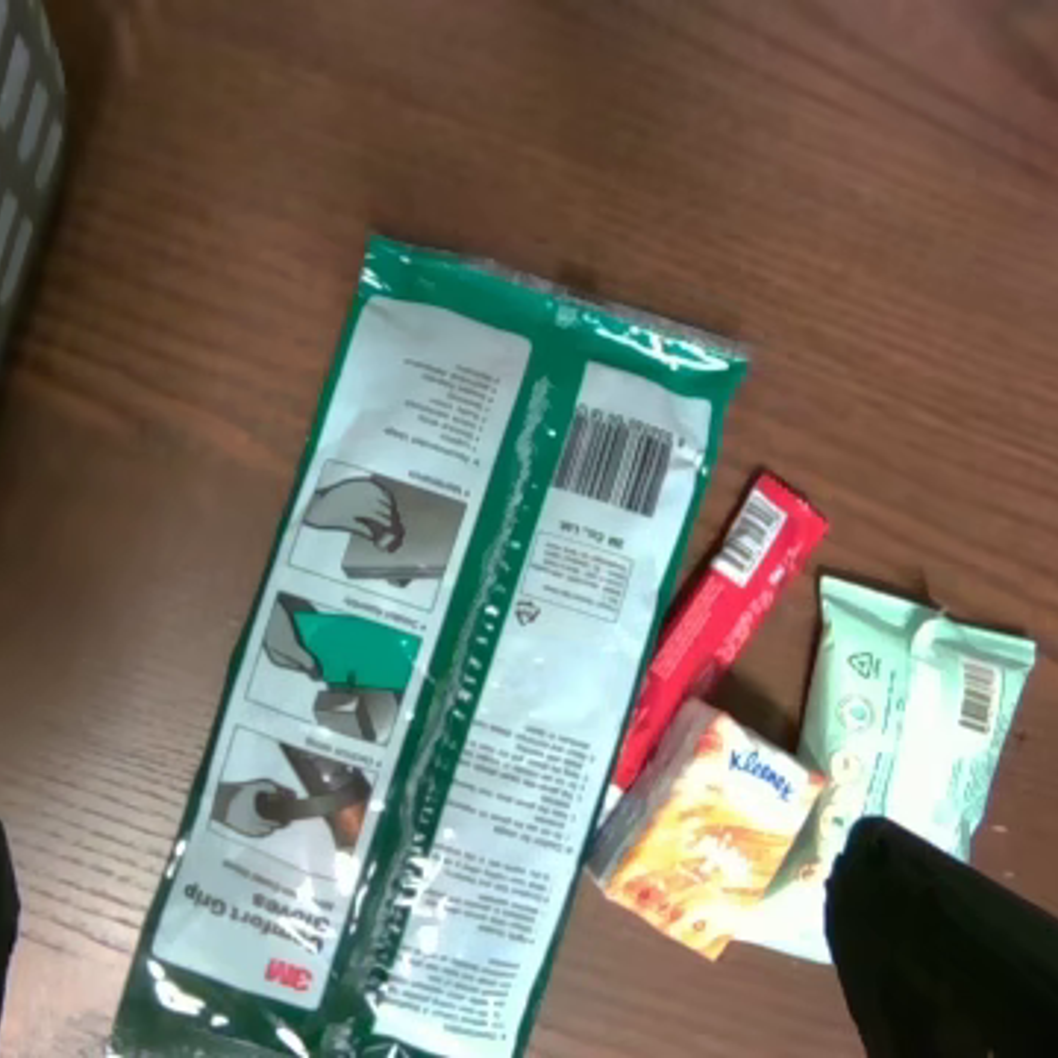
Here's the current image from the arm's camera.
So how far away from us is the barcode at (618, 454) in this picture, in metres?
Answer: 0.328 metres
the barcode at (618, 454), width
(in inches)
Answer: 1.4 inches
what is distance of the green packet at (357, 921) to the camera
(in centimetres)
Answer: 31.9 centimetres
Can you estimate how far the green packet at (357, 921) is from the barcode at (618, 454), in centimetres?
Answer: 18.1 centimetres
